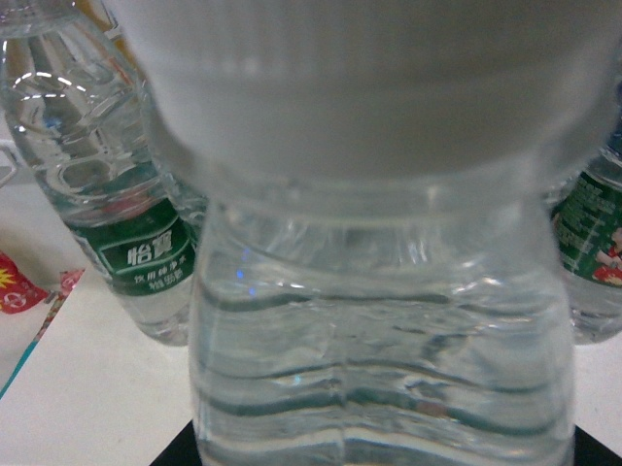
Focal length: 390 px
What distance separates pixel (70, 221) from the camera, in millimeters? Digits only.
192
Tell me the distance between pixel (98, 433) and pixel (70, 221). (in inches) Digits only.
5
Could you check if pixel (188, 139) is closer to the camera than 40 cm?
yes
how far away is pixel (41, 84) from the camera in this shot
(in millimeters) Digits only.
155
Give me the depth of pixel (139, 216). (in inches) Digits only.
8
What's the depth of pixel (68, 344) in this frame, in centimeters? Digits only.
29
